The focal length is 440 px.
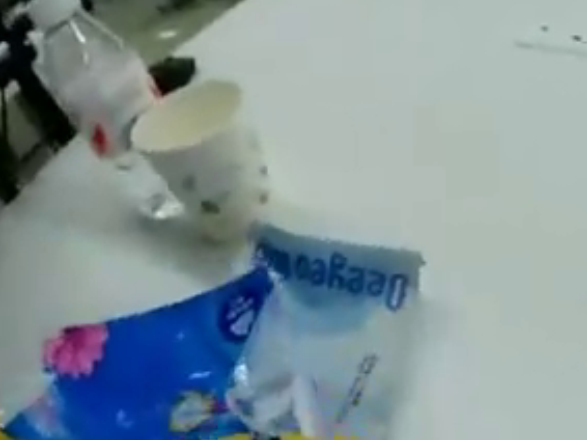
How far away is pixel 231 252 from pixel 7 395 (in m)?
0.187

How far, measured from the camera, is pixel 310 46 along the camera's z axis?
44.5 centimetres

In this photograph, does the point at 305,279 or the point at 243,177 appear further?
the point at 243,177

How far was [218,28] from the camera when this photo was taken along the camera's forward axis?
1.969 feet

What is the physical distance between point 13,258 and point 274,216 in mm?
264

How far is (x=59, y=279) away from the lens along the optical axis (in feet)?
0.999

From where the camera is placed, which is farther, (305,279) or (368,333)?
(305,279)

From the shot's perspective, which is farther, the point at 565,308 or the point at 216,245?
the point at 216,245

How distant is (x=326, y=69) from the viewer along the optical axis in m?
0.395

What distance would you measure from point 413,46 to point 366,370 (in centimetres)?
31.5

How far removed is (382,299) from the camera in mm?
188

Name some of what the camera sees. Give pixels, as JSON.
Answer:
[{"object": "packet", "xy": [193, 387]}]

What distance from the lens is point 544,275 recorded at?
188 mm

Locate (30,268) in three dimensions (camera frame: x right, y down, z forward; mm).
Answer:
(-226, 42, 328)

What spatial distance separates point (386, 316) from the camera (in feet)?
0.605

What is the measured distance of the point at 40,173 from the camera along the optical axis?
459mm

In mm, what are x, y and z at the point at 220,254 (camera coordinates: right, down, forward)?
(-44, 21, 266)

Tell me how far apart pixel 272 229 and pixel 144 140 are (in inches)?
3.38
